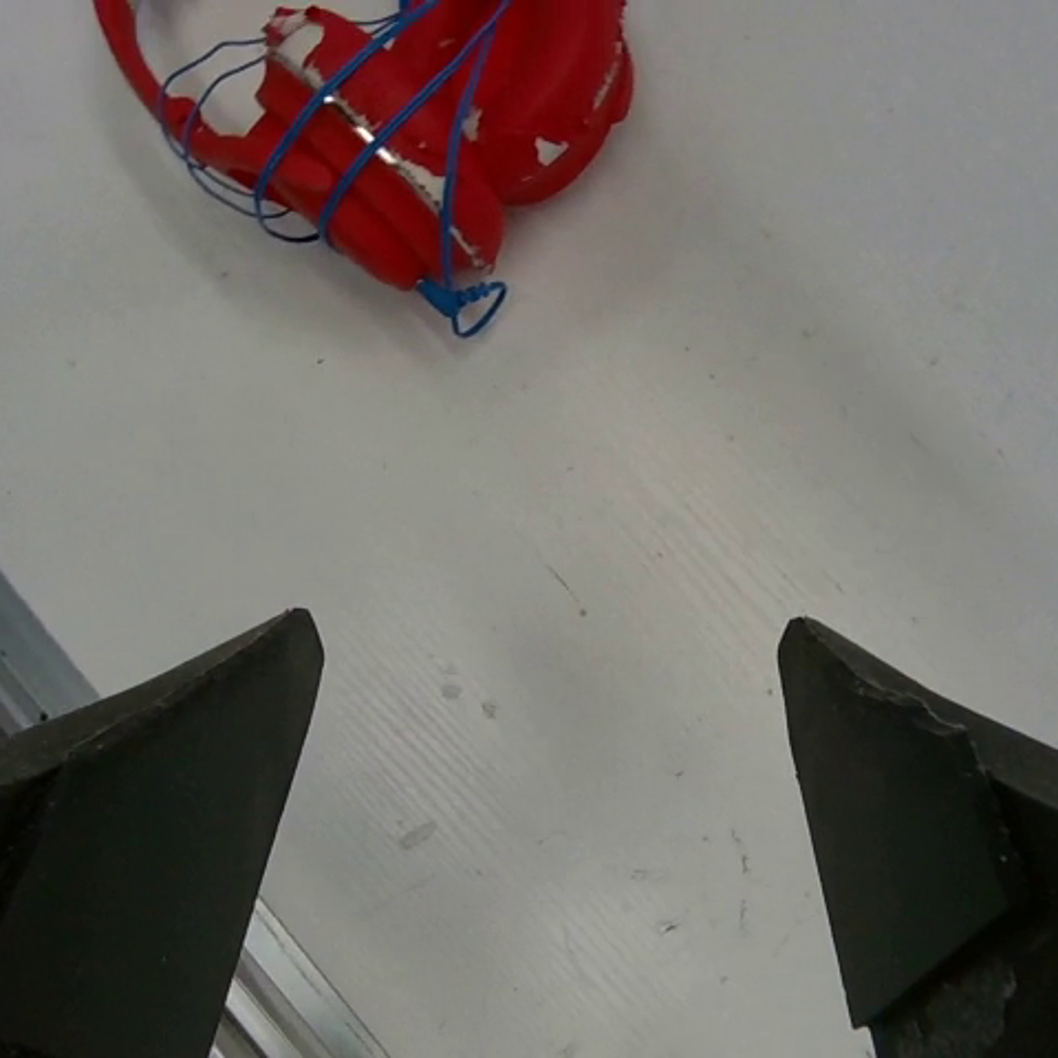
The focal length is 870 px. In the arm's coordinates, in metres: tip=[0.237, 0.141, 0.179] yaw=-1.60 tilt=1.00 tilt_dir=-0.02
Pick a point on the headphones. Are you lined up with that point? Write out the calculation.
Headphones: pixel (424, 120)
Going straight down, the gripper lands at: (568, 638)
Gap right in the picture ≈ -0.042 m
Gap up in the picture ≈ 0.151 m
Picture right, in the arm's axes = (cos(yaw), sin(yaw)) = (cos(-1.60), sin(-1.60)) = (-0.029, -1.000)
Picture up, in the arm's axes = (-sin(yaw), cos(yaw)) = (1.000, -0.029)
Move = gap right × picture right + gap up × picture up = -0.042 × (-0.029, -1.000) + 0.151 × (1.000, -0.029) = (0.152, 0.038) m
New position = tip + move = (0.237, 0.141) + (0.152, 0.038) = (0.389, 0.179) m
Distance to move = √(0.152² + 0.038²) = 0.157 m
Lined up (within 0.02 m)? 0.157 ≥ 0.02, so no
